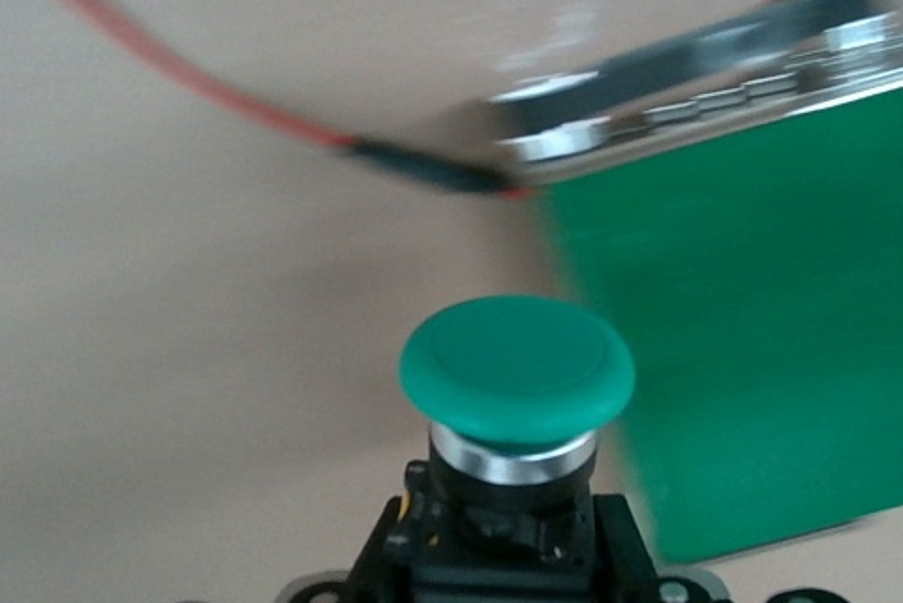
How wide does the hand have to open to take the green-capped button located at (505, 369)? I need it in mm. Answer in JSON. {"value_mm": 39}
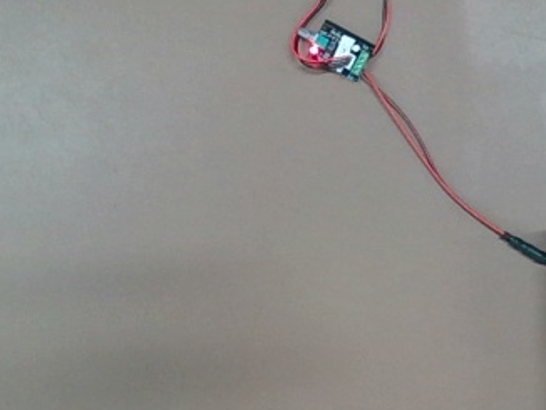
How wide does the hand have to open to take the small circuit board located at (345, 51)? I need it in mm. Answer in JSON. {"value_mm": 34}
